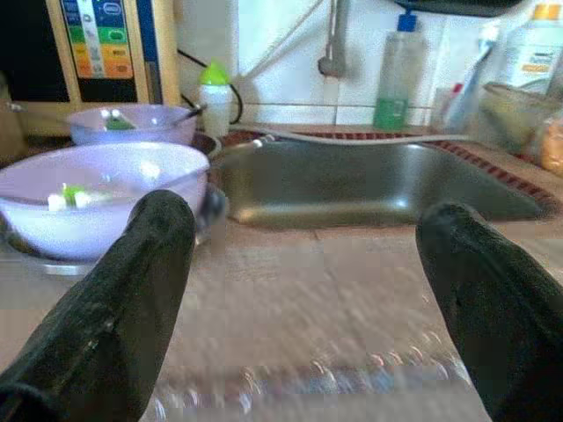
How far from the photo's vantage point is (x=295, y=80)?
2.136 feet

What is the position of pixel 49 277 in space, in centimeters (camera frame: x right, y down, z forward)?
(-16.3, 4.7, 24.9)

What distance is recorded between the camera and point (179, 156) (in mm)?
317

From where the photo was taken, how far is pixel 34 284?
0.243 m

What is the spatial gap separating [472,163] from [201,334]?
0.504 meters

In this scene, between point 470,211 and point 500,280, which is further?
point 470,211

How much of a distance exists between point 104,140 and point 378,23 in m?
0.517

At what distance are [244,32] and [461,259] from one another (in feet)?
2.029

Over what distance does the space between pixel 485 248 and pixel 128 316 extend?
0.234ft

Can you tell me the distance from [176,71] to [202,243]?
307mm

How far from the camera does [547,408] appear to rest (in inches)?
2.31

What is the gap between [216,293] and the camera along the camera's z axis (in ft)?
0.793

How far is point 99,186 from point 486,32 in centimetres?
68.5

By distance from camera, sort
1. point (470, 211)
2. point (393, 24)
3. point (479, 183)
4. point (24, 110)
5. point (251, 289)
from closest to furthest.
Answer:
point (470, 211)
point (251, 289)
point (24, 110)
point (479, 183)
point (393, 24)

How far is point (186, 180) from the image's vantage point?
9.75 inches

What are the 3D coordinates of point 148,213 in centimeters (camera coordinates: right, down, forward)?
(-3.3, 0.1, 8.7)

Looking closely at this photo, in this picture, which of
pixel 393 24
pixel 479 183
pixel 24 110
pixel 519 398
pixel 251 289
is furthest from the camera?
pixel 393 24

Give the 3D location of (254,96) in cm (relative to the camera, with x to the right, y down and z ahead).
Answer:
(-5.1, -20.9, 65.1)

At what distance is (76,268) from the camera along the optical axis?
8.73 inches

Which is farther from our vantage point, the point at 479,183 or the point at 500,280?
the point at 479,183

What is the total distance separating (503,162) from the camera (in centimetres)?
53.9

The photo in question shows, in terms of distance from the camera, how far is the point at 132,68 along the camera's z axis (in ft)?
1.486
